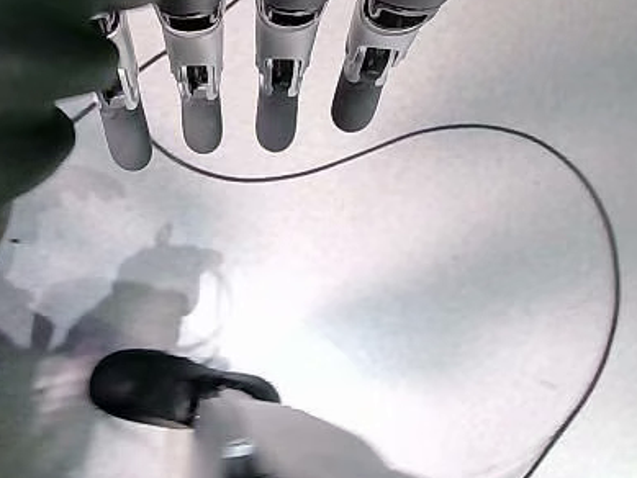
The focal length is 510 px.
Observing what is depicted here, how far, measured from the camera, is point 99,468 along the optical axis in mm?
471

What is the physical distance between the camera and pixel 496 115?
63.0 centimetres

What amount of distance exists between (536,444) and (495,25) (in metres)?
0.463

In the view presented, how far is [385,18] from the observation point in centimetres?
11.7

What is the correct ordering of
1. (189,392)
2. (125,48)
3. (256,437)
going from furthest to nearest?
(189,392) → (256,437) → (125,48)

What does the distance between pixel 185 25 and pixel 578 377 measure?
605 millimetres

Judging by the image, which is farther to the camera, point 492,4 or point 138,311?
point 492,4

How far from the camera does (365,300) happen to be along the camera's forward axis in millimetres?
560

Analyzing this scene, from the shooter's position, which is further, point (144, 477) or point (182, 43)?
point (144, 477)

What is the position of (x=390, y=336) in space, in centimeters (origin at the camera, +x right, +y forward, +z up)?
(7.4, 55.9, -10.3)

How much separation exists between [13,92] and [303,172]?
0.527m

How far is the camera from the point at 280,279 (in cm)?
54.2

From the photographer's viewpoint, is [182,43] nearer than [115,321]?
Yes

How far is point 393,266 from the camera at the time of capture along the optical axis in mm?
572

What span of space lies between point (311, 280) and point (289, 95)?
15.79 inches

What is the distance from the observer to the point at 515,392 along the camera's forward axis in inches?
22.79

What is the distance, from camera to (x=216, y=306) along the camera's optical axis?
522 millimetres

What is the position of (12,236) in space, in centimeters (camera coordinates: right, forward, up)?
(-30.9, 48.2, 0.3)

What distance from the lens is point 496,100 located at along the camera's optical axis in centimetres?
63.3

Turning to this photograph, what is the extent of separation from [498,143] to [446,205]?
0.313ft

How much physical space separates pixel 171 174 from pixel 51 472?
32.2 centimetres

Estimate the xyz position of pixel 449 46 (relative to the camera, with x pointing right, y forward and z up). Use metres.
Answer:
(0.143, 0.631, 0.216)

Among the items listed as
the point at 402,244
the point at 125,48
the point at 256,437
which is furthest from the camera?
the point at 402,244
